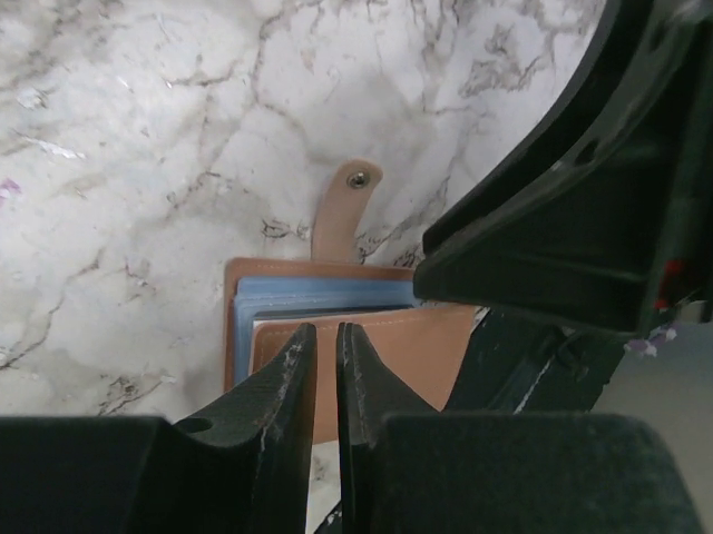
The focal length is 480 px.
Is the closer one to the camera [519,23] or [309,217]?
[309,217]

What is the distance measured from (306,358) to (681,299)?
12.3 centimetres

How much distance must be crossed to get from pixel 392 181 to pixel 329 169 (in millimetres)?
39

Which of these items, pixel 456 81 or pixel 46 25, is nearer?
pixel 46 25

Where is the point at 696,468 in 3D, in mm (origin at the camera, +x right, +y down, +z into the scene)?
(315, 187, 441)

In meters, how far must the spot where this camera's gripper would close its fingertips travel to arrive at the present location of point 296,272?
0.080

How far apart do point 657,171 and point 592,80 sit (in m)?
0.044

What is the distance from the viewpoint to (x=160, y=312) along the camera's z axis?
19.1cm

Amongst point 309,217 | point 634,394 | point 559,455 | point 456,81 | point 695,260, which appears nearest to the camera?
point 559,455

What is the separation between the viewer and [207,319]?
0.661 feet

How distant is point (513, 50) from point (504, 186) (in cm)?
17.7

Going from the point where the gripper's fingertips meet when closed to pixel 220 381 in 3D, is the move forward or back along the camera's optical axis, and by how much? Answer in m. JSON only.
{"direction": "forward", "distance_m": 0.055}

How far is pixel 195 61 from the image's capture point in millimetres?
202

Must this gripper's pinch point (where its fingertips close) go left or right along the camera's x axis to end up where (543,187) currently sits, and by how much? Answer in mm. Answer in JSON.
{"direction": "right", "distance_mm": 67}

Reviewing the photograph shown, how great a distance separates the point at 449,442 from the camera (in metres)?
0.033

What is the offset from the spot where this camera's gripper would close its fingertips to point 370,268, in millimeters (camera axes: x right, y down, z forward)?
(15, -20, 99)

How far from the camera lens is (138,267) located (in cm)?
18.7

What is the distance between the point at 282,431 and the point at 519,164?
146 mm

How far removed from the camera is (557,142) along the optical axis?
0.175 meters

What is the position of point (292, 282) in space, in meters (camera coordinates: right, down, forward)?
(-0.029, 0.007, 0.221)

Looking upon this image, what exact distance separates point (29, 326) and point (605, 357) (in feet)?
1.176

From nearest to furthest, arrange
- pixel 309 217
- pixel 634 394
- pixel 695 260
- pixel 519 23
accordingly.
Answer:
pixel 695 260 → pixel 309 217 → pixel 519 23 → pixel 634 394

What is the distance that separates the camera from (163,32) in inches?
7.67

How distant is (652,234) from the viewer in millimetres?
147

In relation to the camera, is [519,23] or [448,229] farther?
[519,23]

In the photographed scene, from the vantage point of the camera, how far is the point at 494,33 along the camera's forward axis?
1.004 ft

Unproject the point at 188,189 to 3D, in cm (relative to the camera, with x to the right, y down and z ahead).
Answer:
(-6.9, -3.2, 19.9)
